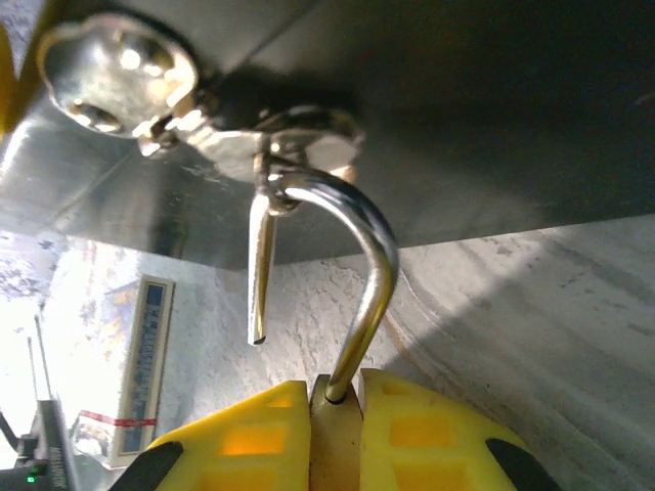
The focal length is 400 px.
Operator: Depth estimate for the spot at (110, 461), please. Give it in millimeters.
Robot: 175 millimeters.
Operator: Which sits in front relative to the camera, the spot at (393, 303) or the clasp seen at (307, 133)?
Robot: The clasp seen at (307, 133).
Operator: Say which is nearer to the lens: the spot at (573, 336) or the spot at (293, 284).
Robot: The spot at (573, 336).
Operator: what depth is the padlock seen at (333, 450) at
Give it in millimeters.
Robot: 71 millimeters.
